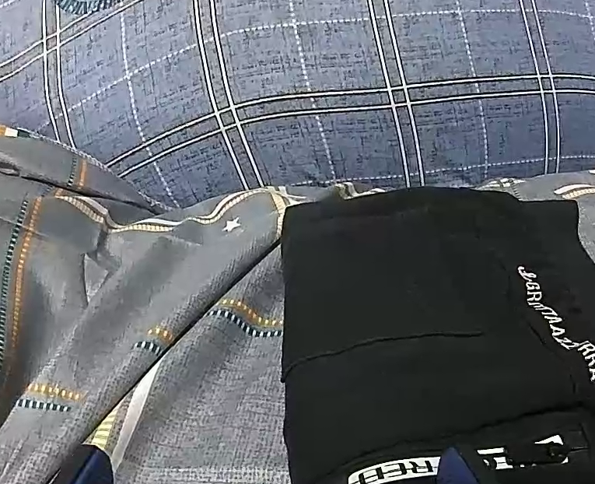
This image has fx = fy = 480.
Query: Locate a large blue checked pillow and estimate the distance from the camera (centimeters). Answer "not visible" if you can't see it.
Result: [376, 19], 40 cm
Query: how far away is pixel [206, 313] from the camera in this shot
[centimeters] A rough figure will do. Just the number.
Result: 25
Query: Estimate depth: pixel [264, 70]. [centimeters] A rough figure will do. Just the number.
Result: 41
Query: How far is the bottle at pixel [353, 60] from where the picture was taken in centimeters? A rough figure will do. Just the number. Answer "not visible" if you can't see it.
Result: not visible
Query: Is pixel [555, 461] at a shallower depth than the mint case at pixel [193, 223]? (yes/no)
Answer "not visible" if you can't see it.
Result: not visible
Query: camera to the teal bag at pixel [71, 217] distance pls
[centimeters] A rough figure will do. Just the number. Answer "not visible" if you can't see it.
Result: not visible
